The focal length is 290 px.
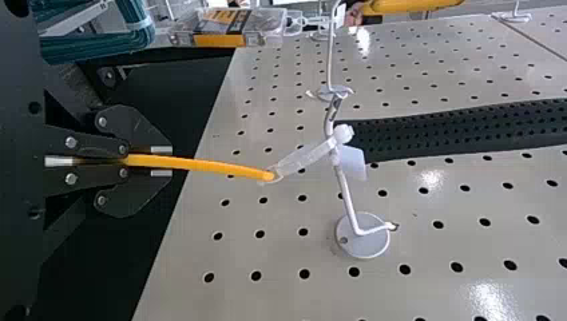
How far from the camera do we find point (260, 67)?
0.391 metres

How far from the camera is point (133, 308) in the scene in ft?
0.559

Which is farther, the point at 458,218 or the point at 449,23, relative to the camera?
the point at 449,23

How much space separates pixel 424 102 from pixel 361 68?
9.8cm

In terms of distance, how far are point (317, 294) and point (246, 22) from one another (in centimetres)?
22.7

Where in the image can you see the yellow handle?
(201,163)

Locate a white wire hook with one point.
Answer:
(355, 232)

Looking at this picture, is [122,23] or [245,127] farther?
[245,127]

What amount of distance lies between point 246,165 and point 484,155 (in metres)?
0.192

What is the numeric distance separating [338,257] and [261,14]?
0.742 feet

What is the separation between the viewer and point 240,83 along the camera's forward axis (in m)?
0.364

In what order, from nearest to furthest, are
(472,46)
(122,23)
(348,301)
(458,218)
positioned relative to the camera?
1. (348,301)
2. (458,218)
3. (122,23)
4. (472,46)

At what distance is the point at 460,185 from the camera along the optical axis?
0.208 m

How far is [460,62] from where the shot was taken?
1.126ft

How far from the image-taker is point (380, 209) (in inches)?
7.89

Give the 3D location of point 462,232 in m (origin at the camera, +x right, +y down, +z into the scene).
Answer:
(0.109, 0.046, 0.181)

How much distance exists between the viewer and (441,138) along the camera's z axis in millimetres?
141

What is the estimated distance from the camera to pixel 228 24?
0.253 m

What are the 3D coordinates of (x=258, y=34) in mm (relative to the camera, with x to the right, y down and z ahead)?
(-25, -105, 244)
